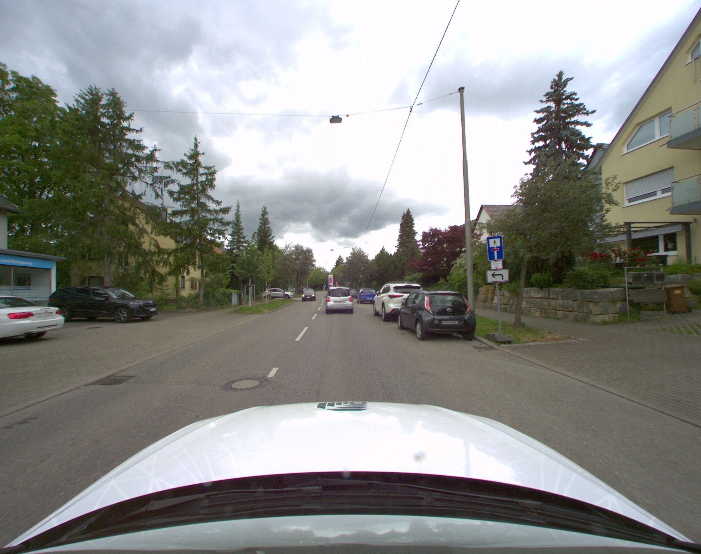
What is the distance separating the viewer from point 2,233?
14.9m

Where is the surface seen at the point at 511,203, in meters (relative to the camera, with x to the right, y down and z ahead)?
(4.99, -2.26, 9.78)

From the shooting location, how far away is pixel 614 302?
34.1 ft

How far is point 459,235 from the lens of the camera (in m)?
26.2

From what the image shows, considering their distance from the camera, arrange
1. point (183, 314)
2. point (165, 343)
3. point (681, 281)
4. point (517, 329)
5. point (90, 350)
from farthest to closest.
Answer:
1. point (183, 314)
2. point (681, 281)
3. point (517, 329)
4. point (165, 343)
5. point (90, 350)

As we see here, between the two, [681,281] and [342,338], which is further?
[681,281]

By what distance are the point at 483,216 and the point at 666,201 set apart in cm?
3319

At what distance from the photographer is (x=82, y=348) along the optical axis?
26.6ft

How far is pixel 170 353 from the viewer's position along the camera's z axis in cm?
781

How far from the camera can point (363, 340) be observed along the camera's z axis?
8.88 metres

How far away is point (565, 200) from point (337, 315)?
1107 centimetres

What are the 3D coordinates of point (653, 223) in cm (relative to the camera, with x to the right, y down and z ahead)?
(1468, -252, 1555)

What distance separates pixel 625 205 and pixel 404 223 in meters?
47.6

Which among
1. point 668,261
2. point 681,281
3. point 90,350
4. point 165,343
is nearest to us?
point 90,350

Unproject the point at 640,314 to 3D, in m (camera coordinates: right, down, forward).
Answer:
(9.24, 1.20, 10.15)

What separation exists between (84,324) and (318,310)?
12.7m

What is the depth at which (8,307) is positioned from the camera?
8180 millimetres

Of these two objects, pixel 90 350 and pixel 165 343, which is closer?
pixel 90 350

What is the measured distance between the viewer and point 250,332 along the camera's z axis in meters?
11.3

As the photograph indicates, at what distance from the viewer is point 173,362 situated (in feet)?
22.4

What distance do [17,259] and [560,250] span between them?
22.3m

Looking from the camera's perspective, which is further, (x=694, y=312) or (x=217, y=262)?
(x=217, y=262)

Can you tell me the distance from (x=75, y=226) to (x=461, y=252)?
28.1 meters
